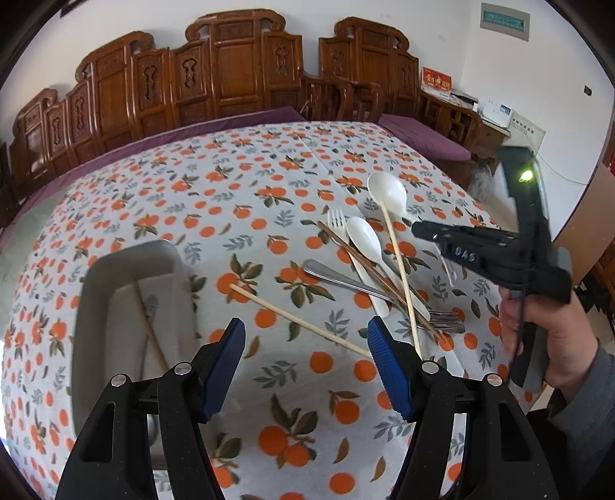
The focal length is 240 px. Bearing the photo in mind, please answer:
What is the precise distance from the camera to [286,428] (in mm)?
157

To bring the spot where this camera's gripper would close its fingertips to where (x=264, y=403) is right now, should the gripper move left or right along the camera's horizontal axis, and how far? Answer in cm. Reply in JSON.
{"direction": "left", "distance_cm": 3.5}

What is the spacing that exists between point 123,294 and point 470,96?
217.2 cm

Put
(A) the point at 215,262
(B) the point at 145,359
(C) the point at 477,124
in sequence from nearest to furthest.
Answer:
(B) the point at 145,359 < (A) the point at 215,262 < (C) the point at 477,124

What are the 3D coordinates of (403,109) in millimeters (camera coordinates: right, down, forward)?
(625, -991, 1219)

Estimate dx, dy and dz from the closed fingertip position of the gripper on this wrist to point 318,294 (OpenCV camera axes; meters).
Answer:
(0.012, -0.001, 0.113)

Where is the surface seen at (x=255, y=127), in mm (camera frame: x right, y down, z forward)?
(-144, -369, 568)

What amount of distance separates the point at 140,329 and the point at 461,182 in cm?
141.2

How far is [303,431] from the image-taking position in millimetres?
156

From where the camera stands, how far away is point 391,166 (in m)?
0.454

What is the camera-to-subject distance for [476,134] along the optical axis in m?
0.895

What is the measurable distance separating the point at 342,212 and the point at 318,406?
254mm

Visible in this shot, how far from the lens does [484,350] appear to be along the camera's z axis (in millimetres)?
200

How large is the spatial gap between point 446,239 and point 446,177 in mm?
393

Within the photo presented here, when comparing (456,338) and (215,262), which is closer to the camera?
(456,338)

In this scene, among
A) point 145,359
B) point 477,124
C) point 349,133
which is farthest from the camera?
point 477,124

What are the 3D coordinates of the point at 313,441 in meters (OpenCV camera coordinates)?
(0.005, 0.145, 0.150)

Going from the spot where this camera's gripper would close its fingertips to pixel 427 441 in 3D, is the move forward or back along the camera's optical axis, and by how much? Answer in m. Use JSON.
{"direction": "back", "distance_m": 0.087}

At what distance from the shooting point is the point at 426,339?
0.699ft

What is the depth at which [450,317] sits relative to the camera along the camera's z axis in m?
0.226

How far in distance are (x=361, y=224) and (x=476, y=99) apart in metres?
1.947

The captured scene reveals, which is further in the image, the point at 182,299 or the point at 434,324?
the point at 434,324

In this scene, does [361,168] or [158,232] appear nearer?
[158,232]

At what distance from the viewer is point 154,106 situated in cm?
83.4

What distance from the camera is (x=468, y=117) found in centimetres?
89.8

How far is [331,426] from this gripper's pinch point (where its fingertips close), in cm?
10.7

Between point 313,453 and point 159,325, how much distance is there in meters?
0.190
